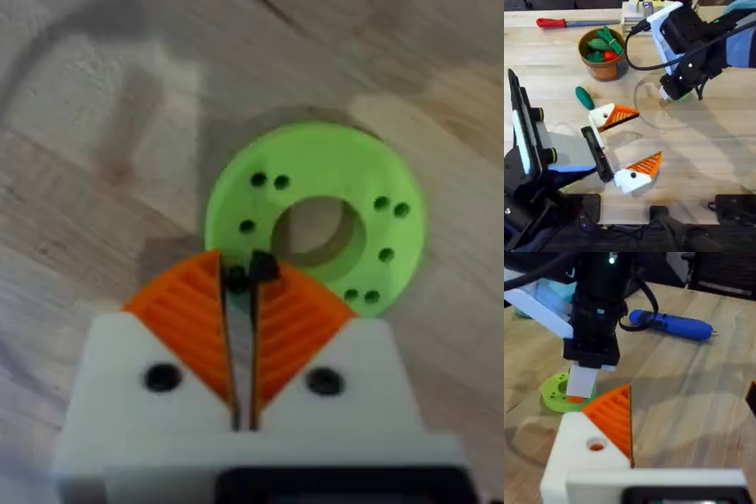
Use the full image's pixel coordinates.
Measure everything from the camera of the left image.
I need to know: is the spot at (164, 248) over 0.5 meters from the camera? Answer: No.
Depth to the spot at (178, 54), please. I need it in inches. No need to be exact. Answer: Roughly 7 inches from the viewpoint.
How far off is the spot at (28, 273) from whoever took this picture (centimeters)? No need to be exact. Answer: Depth: 21 centimeters.
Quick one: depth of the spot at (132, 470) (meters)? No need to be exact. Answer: 0.11 meters from the camera.
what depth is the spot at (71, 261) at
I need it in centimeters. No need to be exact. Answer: About 21 centimeters.
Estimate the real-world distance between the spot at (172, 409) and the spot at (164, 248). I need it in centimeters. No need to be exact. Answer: It comes to 9 centimeters.
